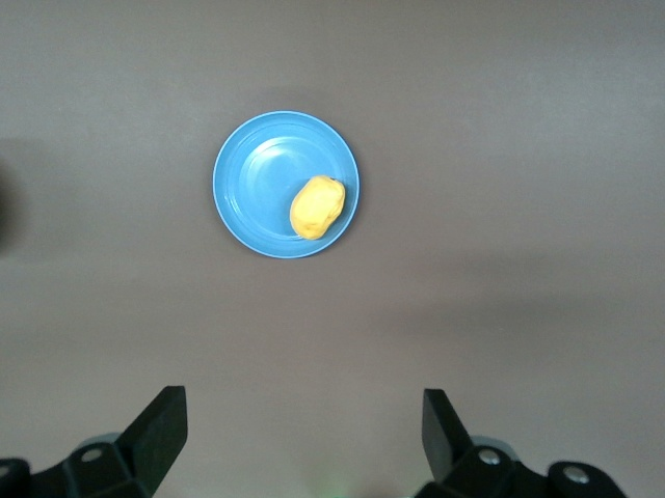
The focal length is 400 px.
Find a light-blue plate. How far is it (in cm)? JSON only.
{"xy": [271, 156], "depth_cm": 55.6}
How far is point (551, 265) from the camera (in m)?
0.592
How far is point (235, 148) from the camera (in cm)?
54.7
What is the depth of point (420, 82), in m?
0.543
